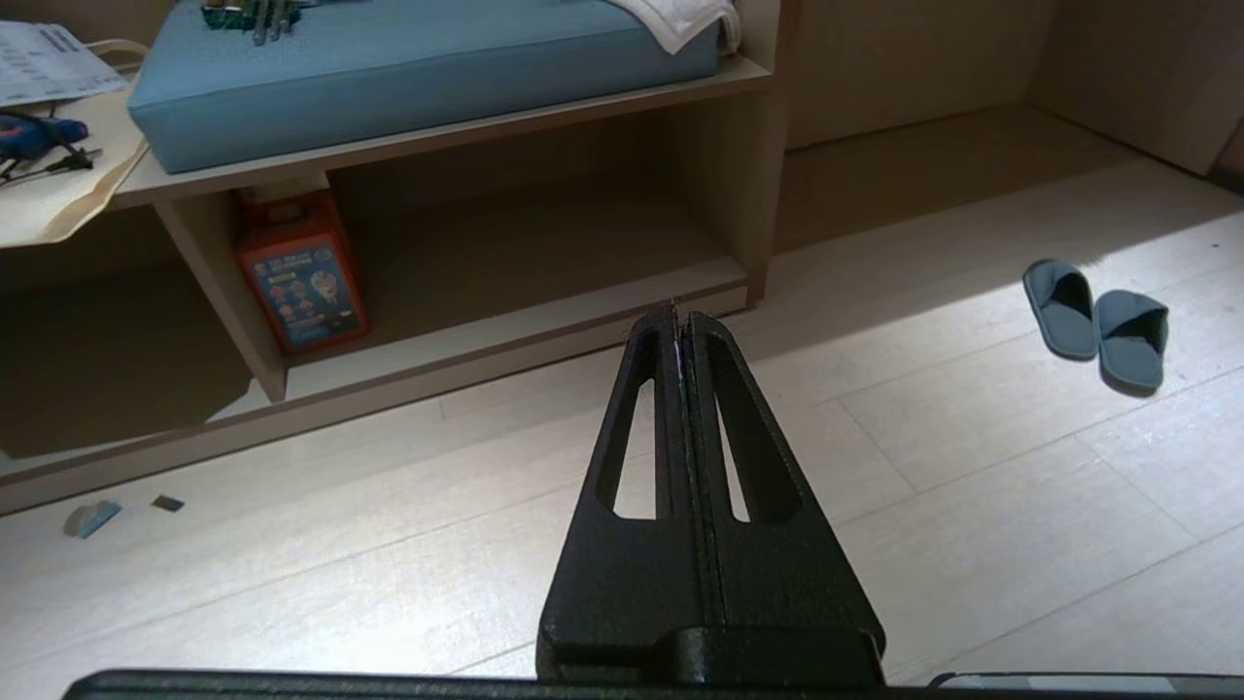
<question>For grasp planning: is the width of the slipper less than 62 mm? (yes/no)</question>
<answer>No</answer>
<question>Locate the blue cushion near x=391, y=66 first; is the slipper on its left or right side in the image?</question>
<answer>Right</answer>
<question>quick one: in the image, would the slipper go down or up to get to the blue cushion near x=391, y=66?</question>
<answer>Up</answer>
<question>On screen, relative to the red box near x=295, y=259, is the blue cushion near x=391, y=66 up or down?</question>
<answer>Up</answer>
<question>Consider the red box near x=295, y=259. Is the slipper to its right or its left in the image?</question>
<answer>Right</answer>
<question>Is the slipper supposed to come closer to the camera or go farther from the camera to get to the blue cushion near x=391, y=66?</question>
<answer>Closer</answer>
